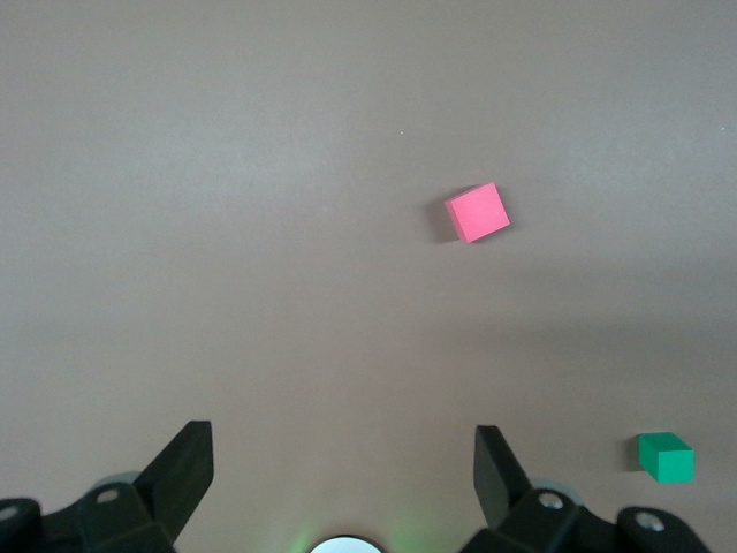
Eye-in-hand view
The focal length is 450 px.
Q: how far is the spot at pixel 54,235 from the spot at pixel 347,270 in real life
In centimeters, please.
A: I get 44.4 cm.
Q: Give me the depth of the spot at pixel 302,188. In centimeters, please.
A: Maybe 63.8 cm.
Q: Give me the range from the camera to the spot at pixel 517,327. In centimeters, please.
A: I'd say 65.6 cm.
Q: Camera-to-spot at pixel 190,414 range, in centimeters?
A: The camera is 70.0 cm from the spot at pixel 190,414.
Q: camera to the spot at pixel 54,235 distance pls
In centimeters, please.
A: I'd say 66.5 cm.
Q: camera to the spot at pixel 332,201 distance pls
In centimeters, please.
A: The camera is 64.0 cm from the spot at pixel 332,201.
Q: what is distance of the spot at pixel 381,157 to the camera
In centimeters, please.
A: 62.7 cm or so.
Q: depth of the spot at pixel 347,270
In centimeters, please.
A: Maybe 65.4 cm.
